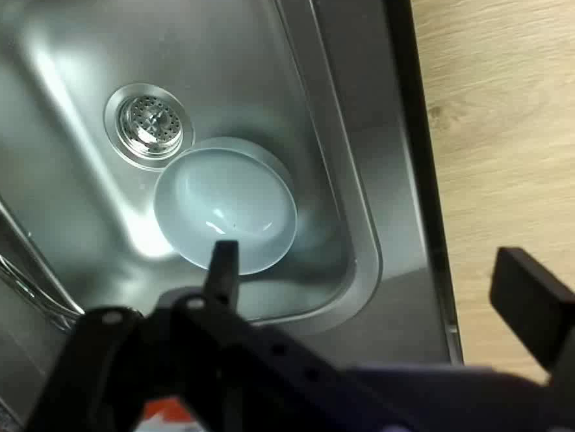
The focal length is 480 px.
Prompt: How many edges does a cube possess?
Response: Twelve edges

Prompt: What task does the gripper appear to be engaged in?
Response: It appears to be picking up a bowl from a sink or placing it there.

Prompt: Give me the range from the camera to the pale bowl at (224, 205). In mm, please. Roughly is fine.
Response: 605 mm

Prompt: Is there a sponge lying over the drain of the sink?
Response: No, there is no sponge over the drain.

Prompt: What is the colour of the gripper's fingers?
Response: The gripper's fingers are black.

